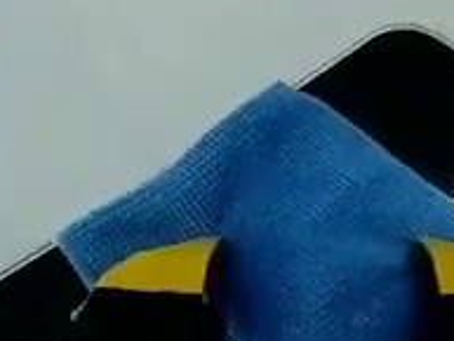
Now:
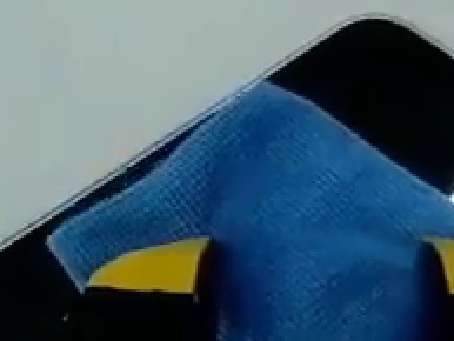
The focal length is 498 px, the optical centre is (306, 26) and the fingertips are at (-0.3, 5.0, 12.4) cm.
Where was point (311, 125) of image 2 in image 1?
[325, 127]
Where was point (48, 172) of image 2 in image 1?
[78, 188]
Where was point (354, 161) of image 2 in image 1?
[367, 165]
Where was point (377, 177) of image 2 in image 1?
[392, 183]
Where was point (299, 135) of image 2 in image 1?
[313, 137]
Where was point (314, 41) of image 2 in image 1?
[346, 51]
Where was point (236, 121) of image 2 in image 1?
[250, 121]
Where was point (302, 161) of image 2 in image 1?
[315, 164]
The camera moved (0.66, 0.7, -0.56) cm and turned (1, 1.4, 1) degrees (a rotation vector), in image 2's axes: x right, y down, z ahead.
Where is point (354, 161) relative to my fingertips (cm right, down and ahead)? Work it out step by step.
Match in image 1: (367, 165)
Lens distortion: too large to triangulate
Depth ≈ 13.4 cm
Right of the camera = (x - centre x) · depth / focal length = (354 - 306) · 13.4 / 498 = 1.3 cm
Down from the camera = (y - centre y) · depth / focal length = (161 - 26) · 13.4 / 498 = 3.6 cm
From the fingertips = (right, down, depth) - fingertips = (1.3, 3.6, 13.4) - (-0.3, 5.0, 12.4) = (1.6, -1.4, 1.0) cm
Between the fingers? maybe
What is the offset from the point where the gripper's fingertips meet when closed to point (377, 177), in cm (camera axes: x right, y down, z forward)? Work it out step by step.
Match in image 1: (392, 183)
Lens distortion: too large to triangulate
Depth ≈ 13.1 cm
Right of the camera = (x - centre x) · depth / focal length = (377 - 306) · 13.1 / 498 = 1.9 cm
Down from the camera = (y - centre y) · depth / focal length = (177 - 26) · 13.1 / 498 = 4.0 cm
From the fingertips = (right, down, depth) - fingertips = (1.9, 4.0, 13.1) - (-0.3, 5.0, 12.4) = (2.2, -1.0, 0.7) cm
Between the fingers? maybe
